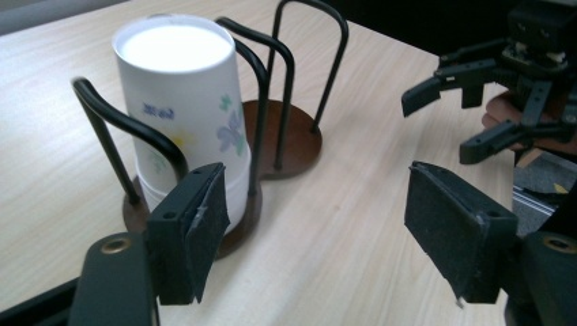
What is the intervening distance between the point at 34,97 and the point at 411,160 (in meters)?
0.398

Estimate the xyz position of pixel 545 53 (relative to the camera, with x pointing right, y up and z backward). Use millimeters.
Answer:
(203, 87, -233)

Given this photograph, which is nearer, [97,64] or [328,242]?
[328,242]

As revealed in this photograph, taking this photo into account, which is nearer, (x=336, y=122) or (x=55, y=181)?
(x=55, y=181)

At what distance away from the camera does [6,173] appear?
23.8cm

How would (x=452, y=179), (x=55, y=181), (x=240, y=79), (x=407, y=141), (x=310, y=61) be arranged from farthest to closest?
(x=310, y=61) → (x=240, y=79) → (x=407, y=141) → (x=55, y=181) → (x=452, y=179)

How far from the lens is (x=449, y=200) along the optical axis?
7.7cm

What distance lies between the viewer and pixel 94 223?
0.726ft

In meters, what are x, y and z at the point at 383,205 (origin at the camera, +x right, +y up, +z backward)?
(0.087, -0.039, -0.274)

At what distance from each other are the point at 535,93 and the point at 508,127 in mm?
45

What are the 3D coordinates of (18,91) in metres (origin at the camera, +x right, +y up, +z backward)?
(-0.276, 0.073, -0.300)

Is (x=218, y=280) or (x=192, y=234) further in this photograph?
(x=218, y=280)

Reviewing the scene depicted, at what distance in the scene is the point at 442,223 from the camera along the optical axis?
0.080m

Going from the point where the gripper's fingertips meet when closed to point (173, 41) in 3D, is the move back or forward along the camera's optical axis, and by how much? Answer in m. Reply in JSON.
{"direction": "forward", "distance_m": 0.023}

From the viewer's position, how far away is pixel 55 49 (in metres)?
0.356

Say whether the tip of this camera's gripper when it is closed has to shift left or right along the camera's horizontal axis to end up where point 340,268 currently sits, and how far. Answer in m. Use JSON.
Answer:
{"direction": "right", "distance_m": 0.031}

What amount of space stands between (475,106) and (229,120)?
0.257m

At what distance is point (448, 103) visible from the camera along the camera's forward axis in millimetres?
406

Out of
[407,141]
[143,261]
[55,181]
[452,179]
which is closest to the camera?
[143,261]

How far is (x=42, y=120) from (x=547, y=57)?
0.445 metres

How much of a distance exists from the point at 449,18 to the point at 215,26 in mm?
570

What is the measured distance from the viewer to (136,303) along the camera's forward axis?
0.051m

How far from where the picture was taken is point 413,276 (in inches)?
9.14

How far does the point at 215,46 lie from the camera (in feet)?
0.456

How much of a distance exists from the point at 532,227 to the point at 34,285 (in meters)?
1.424

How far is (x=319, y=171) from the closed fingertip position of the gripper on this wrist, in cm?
17.7

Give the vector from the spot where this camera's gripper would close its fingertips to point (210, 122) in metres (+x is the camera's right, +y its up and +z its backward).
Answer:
(-0.047, 0.027, -0.029)
